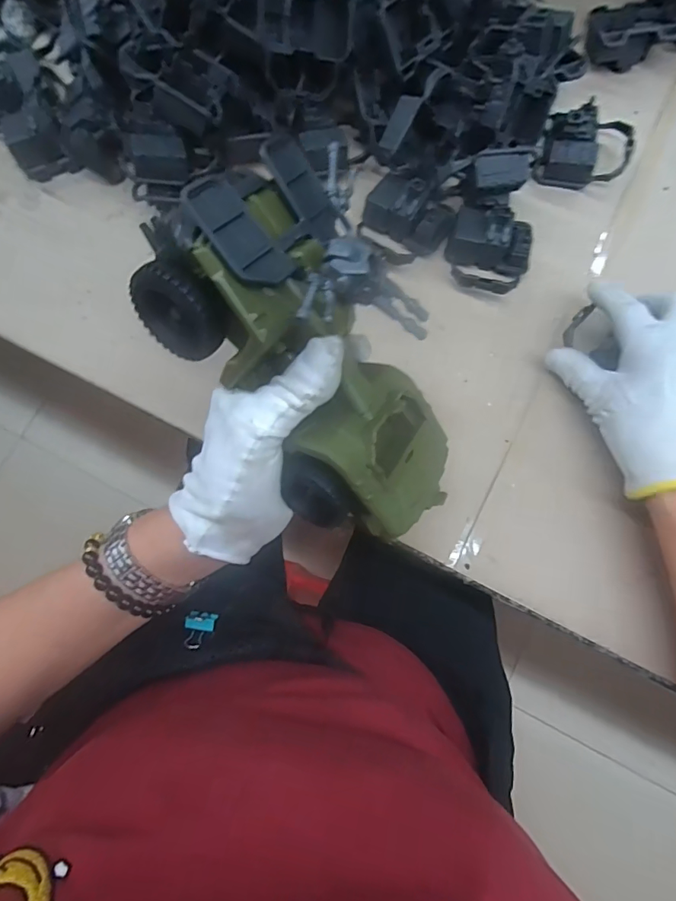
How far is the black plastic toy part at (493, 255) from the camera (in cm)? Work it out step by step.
Edges: (444, 250), (530, 250)
Actual size ≈ 6.9 cm
Apparent size = 530 - 444 = 86 px
Focal length ≈ 480 px
Distance = focal length × actual size / apparent size = 480 × 6.9 / 86 = 38.5 cm
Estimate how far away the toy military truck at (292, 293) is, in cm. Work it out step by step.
Edges: (201, 178), (404, 534)
Actual size ≈ 20.3 cm
Apparent size = √((404 - 201)² + (534 - 178)²) = 410 px
Distance = focal length × actual size / apparent size = 480 × 20.3 / 410 = 23.8 cm
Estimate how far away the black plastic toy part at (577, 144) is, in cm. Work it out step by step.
Edges: (541, 144), (635, 144)
Actual size ≈ 8.0 cm
Apparent size = 635 - 541 = 94 px
Distance = focal length × actual size / apparent size = 480 × 8.0 / 94 = 40.9 cm
